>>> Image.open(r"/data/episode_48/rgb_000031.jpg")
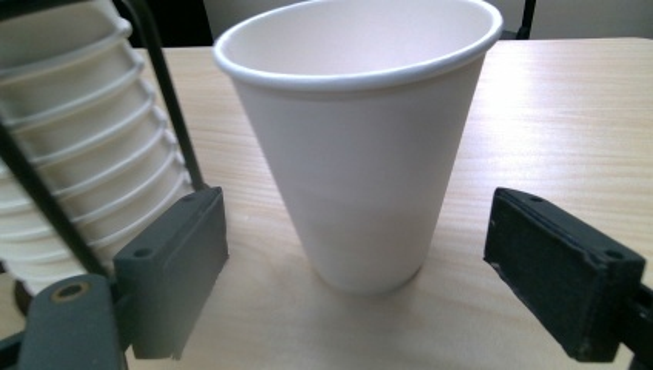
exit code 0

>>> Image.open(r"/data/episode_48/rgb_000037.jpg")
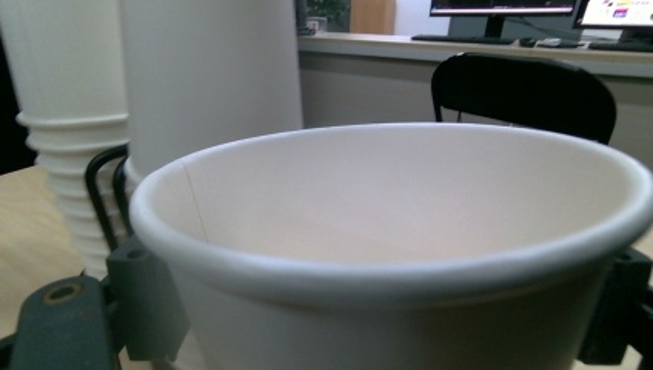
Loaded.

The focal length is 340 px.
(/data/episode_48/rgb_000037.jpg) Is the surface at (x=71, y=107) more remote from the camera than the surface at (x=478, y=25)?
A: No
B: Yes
A
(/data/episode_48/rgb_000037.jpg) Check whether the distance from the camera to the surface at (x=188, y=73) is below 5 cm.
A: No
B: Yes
A
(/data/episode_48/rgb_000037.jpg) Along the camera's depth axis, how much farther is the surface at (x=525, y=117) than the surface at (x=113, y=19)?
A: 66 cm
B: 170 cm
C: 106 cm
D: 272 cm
A
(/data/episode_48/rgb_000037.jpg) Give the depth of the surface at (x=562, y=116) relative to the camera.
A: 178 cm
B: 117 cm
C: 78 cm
C
